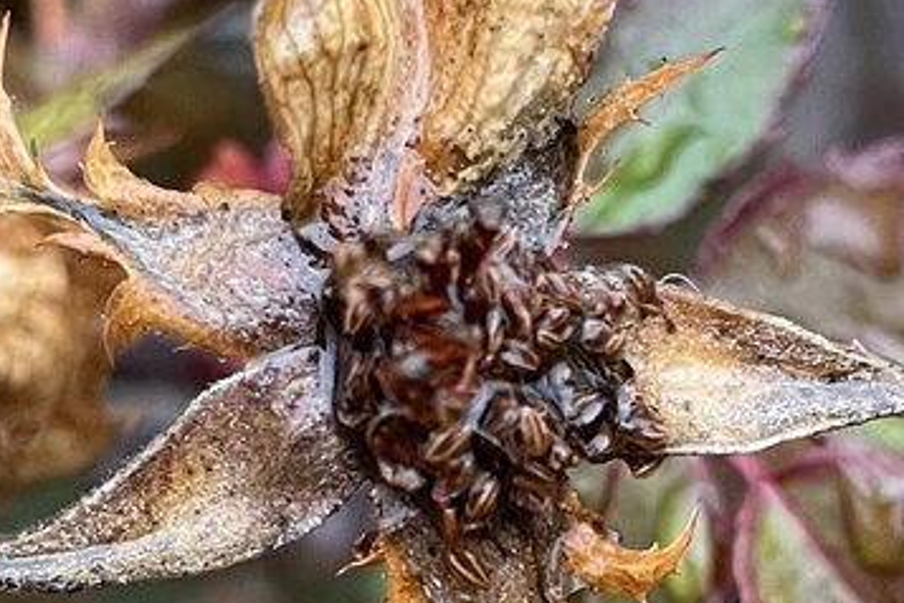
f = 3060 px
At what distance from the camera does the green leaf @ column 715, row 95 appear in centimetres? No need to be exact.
14
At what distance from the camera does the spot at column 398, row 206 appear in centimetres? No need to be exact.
11
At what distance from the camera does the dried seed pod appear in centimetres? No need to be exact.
11
